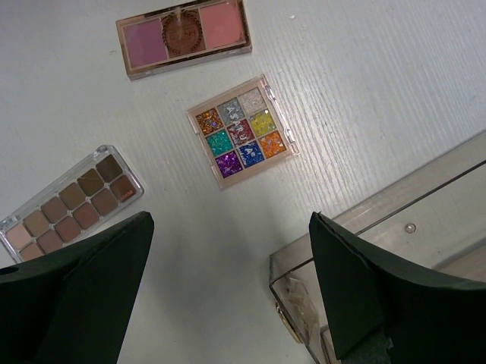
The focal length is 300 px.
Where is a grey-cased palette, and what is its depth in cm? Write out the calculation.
Position in the image: (72, 203)
Edge pixels: (50, 184), (86, 233)
Size in the image = √((86 − 50)² + (233 − 184)²) = 61 px
Physical size ≈ 5.3 cm
Depth = focal length × physical size / size in the image = 300 × 5.3 / 61 = 26.1 cm
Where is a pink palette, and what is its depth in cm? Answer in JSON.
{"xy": [183, 36], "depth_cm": 23.8}
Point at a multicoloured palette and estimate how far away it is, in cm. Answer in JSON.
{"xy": [241, 131], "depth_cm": 24.2}
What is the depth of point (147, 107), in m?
0.250
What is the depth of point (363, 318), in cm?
8.6
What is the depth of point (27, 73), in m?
0.256
